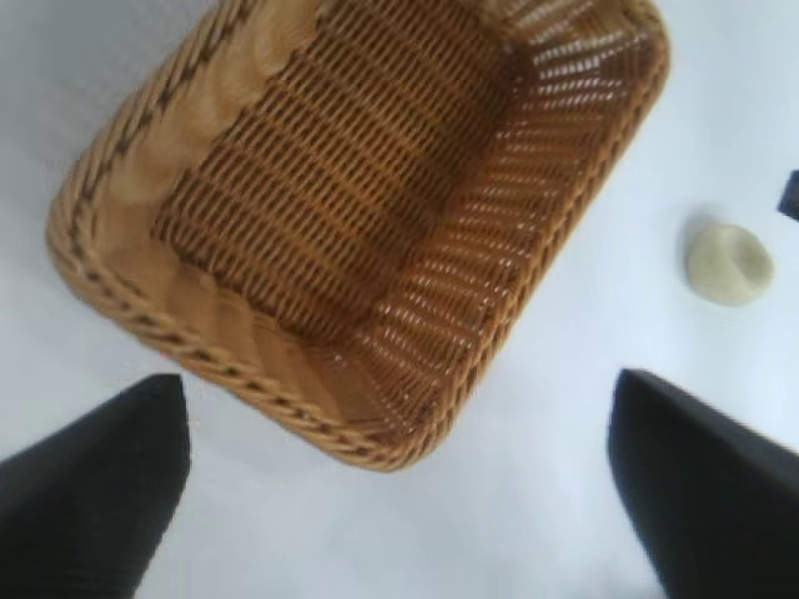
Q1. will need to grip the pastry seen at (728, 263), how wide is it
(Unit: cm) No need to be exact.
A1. about 6 cm

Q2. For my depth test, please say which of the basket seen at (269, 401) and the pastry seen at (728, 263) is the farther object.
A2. the pastry

